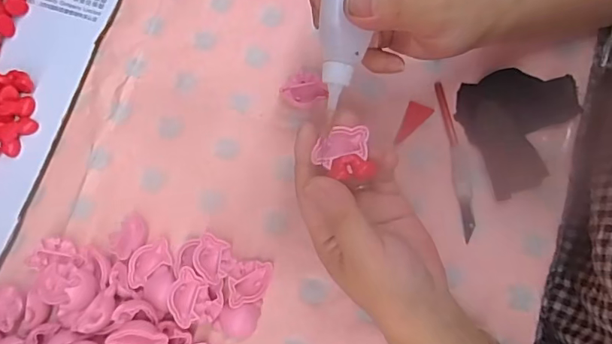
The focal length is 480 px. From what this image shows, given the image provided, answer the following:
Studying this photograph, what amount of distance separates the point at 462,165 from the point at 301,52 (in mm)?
153

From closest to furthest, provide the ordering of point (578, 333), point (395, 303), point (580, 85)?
point (395, 303), point (578, 333), point (580, 85)

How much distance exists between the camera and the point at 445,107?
14.42 inches

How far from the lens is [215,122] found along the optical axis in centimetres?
37.3

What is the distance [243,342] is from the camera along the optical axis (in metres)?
0.34

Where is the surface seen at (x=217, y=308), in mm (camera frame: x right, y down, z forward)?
(-61, 95, 334)

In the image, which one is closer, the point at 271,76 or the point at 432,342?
the point at 432,342

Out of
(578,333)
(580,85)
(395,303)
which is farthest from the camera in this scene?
(580,85)

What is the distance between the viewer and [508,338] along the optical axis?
0.33m

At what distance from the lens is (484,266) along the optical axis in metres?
0.34

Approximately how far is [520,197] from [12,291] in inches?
14.50

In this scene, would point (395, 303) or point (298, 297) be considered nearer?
point (395, 303)

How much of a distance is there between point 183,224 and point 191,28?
160 millimetres

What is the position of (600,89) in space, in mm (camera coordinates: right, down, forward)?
(210, -59, 342)

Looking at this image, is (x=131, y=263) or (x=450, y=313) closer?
(x=450, y=313)

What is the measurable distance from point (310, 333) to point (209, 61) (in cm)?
22.2

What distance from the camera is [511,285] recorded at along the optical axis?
0.34 metres

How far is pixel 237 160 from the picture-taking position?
1.191 ft

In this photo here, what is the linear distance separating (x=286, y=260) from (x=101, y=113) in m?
0.18

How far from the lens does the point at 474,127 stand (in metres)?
0.36

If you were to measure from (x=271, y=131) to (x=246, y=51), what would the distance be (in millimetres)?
72

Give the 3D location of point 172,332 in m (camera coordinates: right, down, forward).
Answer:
(-0.091, 0.109, 0.326)

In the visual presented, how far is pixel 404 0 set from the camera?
25.4 cm
